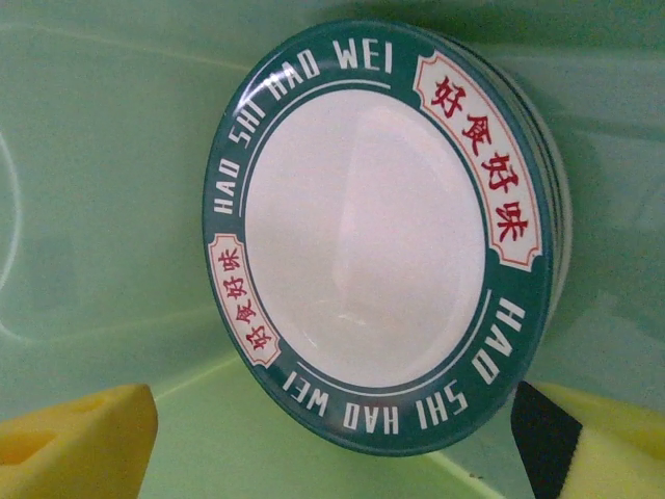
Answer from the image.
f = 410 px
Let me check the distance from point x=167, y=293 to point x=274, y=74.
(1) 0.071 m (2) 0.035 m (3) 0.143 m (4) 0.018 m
3
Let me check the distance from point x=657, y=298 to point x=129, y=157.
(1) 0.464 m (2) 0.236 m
2
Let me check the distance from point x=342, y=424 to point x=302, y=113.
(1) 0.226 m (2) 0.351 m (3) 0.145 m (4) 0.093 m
3
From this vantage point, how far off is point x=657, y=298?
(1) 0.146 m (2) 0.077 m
1
